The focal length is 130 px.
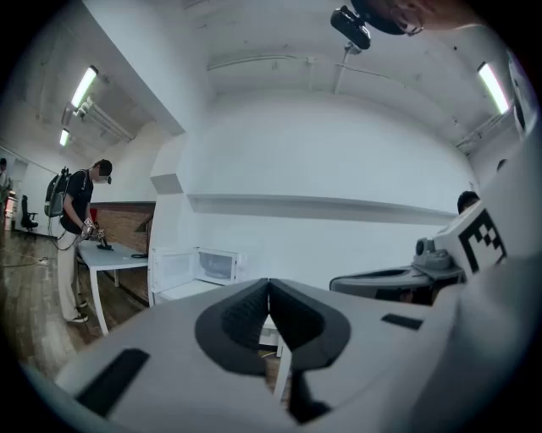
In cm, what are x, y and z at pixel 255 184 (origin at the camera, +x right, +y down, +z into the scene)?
(-12.8, -26.4, 103.5)

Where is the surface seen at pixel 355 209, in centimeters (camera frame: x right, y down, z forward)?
(80.8, -6.9, 109.4)

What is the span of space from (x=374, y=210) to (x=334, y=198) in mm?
536

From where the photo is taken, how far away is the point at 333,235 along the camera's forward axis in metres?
1.068

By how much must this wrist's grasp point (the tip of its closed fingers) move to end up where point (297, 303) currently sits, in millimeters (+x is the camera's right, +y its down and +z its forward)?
(9, 1, -39)

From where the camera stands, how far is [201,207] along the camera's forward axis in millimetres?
1232

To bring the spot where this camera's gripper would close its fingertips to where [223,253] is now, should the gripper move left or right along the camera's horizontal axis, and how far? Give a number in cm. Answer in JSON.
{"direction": "left", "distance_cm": 33.8}

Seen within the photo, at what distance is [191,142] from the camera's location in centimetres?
110.3

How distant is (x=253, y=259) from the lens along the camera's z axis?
1.087m

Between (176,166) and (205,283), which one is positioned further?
(176,166)

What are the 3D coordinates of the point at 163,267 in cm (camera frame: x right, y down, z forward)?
(-59.3, 28.5, 55.9)

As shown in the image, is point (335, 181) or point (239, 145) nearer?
point (335, 181)

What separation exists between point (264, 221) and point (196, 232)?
0.701 m

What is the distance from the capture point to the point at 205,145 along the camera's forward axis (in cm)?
118.9

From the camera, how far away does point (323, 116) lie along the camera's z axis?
1120mm

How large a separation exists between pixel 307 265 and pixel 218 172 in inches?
45.96

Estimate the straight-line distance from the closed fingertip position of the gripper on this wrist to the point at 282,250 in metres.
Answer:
1.007

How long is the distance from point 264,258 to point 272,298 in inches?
40.46

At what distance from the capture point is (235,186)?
1.052 metres

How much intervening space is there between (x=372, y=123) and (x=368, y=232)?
1.283 m

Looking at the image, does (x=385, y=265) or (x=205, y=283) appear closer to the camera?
(x=205, y=283)

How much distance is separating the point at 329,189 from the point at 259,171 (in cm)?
60.3

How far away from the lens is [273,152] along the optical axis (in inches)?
42.39

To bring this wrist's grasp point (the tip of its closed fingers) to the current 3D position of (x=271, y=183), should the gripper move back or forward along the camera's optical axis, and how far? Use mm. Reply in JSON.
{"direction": "forward", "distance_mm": 911}

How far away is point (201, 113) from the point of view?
1.192 metres
